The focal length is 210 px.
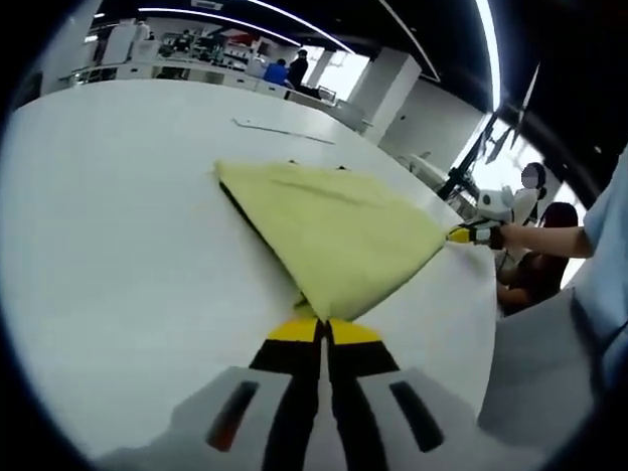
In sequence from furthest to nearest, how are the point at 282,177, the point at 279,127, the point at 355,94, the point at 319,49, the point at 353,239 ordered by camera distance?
the point at 319,49 → the point at 355,94 → the point at 279,127 → the point at 282,177 → the point at 353,239

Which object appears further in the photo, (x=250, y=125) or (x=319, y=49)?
(x=319, y=49)

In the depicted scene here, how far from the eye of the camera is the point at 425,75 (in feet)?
11.143

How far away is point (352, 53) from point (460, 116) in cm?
326.1

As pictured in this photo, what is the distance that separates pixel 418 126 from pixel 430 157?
0.805m

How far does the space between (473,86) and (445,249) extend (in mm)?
4664

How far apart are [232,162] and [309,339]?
0.236 metres

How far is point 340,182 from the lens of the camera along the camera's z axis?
319 millimetres

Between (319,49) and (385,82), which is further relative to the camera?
(319,49)

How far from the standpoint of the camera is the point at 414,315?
0.181m

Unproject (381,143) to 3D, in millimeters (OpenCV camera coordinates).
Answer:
(1655, -2256, 4673)

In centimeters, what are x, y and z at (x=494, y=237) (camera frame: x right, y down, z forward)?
(37.7, 0.6, 32.5)

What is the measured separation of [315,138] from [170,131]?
368mm

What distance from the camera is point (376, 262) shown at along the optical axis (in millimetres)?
206

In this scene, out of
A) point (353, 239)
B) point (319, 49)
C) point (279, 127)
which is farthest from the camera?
point (319, 49)

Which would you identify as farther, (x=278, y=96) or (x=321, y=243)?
(x=278, y=96)

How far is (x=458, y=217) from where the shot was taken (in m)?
0.654

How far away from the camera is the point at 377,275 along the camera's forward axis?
0.630 feet

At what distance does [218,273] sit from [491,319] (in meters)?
0.393

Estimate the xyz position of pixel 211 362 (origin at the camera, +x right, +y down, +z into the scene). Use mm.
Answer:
(-56, 69, 90)

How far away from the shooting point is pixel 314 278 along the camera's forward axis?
0.514 feet

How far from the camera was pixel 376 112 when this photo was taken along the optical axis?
11.648 feet

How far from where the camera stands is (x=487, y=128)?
2.238 ft
